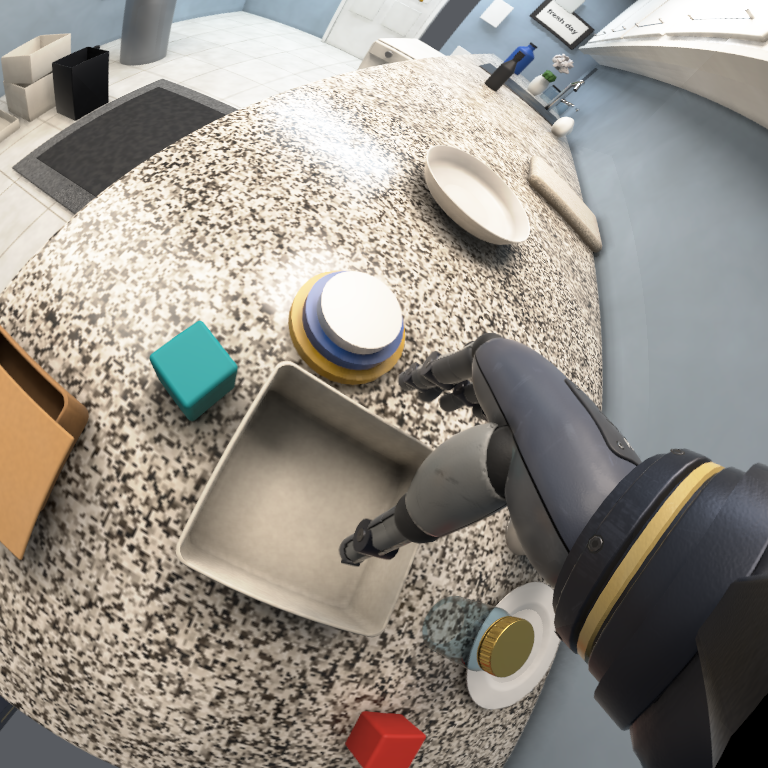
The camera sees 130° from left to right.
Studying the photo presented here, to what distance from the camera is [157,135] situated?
3.931 ft

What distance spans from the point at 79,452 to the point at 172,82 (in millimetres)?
2745

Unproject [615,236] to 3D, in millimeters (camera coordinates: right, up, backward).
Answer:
(661, 421, -740)

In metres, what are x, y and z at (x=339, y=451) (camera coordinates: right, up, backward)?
(-0.039, -0.059, -0.290)

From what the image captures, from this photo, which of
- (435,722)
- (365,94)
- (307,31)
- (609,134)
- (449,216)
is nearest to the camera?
(435,722)

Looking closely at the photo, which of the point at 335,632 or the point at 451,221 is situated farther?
the point at 451,221

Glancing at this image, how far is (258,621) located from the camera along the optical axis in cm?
21.3

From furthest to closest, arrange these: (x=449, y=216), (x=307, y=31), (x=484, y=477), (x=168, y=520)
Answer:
(x=307, y=31)
(x=449, y=216)
(x=168, y=520)
(x=484, y=477)

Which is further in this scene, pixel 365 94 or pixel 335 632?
pixel 365 94

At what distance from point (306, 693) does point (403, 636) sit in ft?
0.358

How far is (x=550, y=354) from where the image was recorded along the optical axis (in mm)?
498

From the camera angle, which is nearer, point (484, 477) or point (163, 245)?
point (484, 477)

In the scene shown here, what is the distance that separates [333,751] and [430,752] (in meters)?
0.127

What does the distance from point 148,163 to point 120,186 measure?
50 mm

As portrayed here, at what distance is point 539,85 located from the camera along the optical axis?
1606 millimetres

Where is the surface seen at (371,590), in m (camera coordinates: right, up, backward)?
(-0.010, -0.164, -0.233)

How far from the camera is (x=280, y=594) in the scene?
0.199 m

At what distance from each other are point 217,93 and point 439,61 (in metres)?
1.638

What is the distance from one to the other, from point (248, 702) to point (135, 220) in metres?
0.469

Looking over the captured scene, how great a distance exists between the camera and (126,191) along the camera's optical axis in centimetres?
25.4

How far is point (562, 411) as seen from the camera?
85mm

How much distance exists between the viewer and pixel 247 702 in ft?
0.584

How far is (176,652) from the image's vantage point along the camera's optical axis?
17.1 cm
